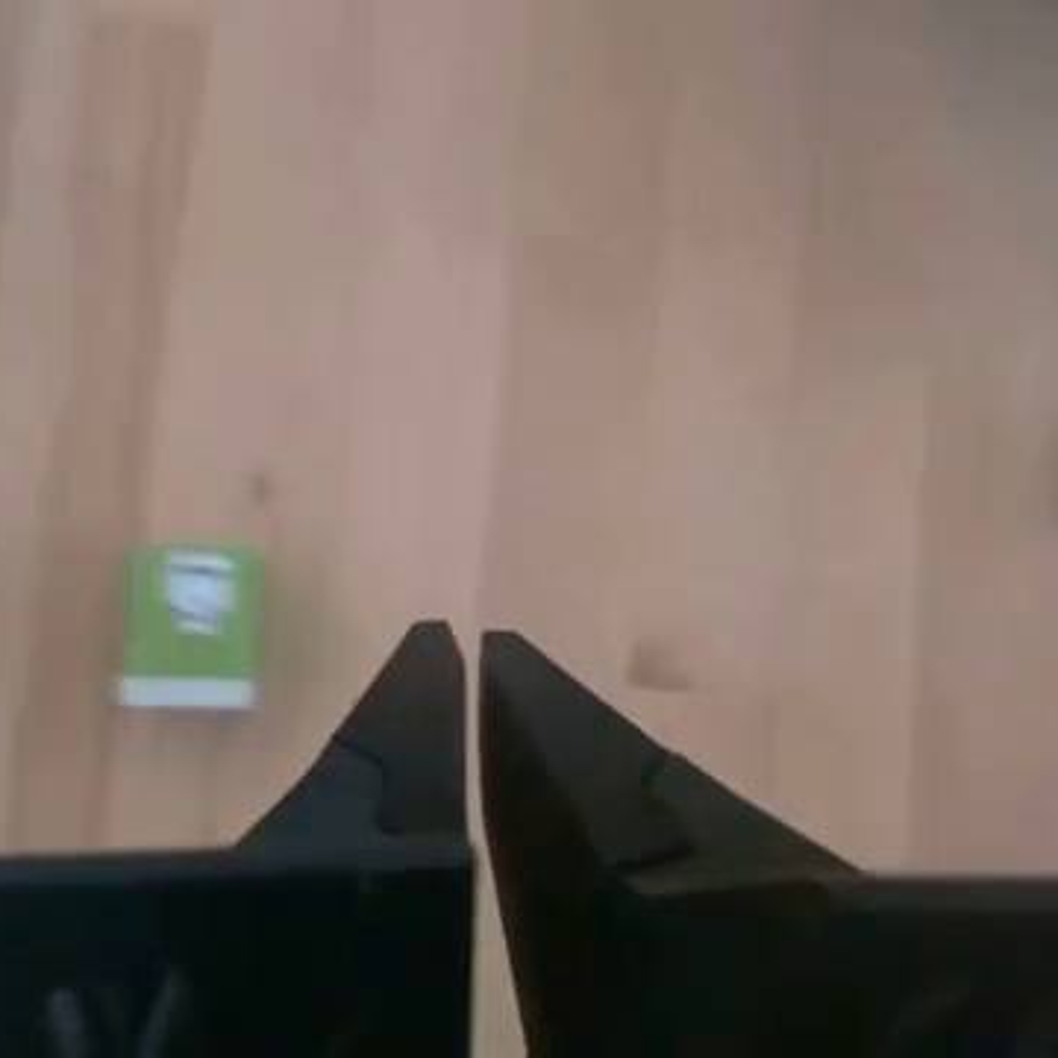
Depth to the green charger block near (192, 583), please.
8.8 inches
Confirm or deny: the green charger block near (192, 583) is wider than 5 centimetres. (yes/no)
No
